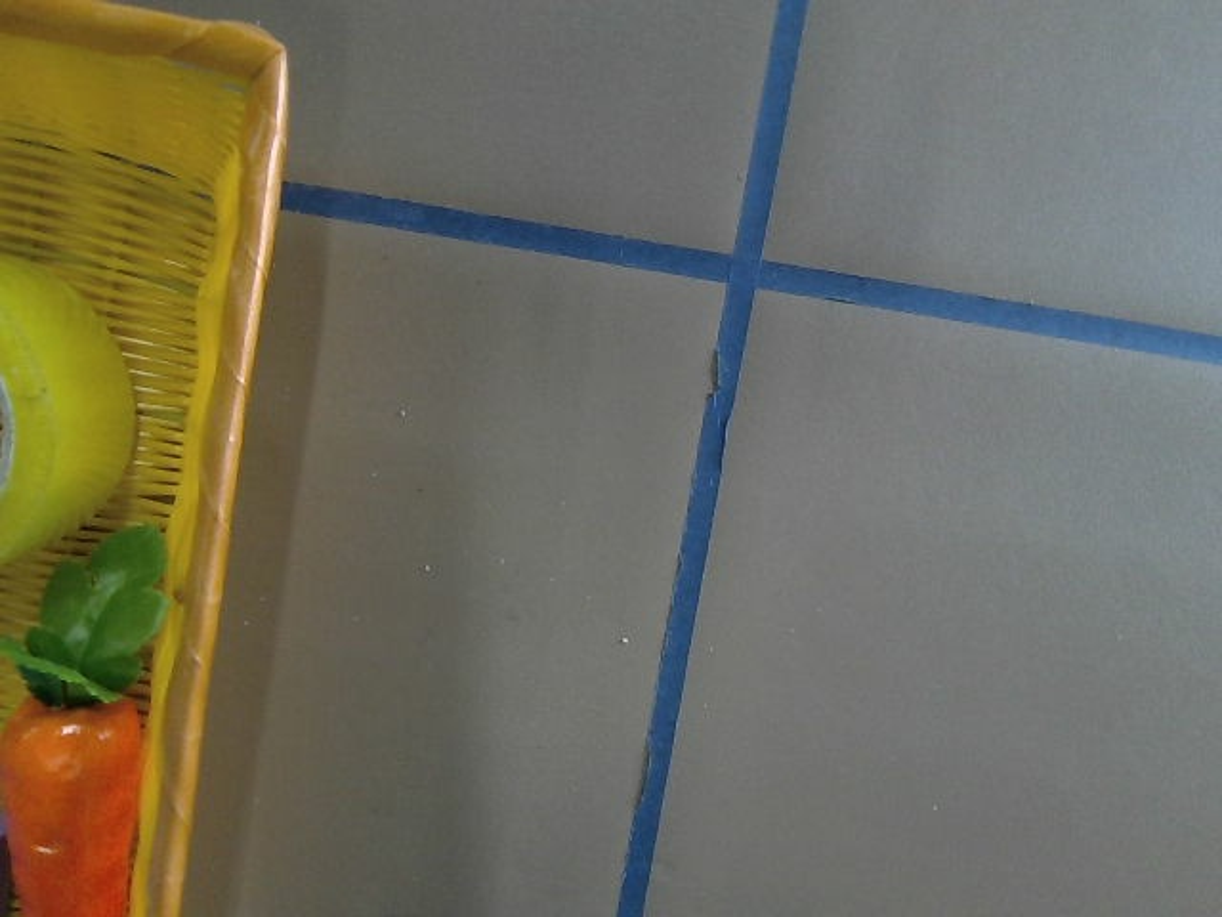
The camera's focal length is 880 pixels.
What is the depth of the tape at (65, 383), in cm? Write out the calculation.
Physical span ≈ 8.3 cm
Opposite edges: (67, 285), (67, 532)
Span in pixels = 532 − 285 = 247 px
Depth = focal length × physical span ÷ span in pixels = 880 × 8.3 ÷ 247 = 29.6 cm
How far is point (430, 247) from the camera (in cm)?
31.1
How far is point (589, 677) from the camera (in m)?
0.330
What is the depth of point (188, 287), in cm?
30.6
